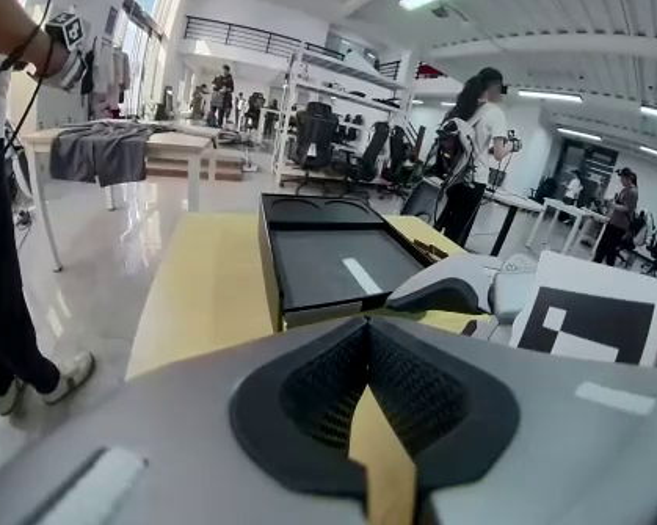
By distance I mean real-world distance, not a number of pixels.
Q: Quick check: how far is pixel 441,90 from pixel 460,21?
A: Approx. 467.1 inches
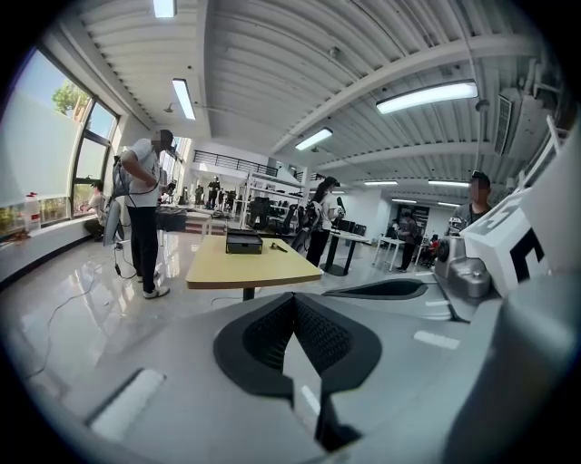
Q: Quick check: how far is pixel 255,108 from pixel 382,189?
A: Approx. 1372.7 inches
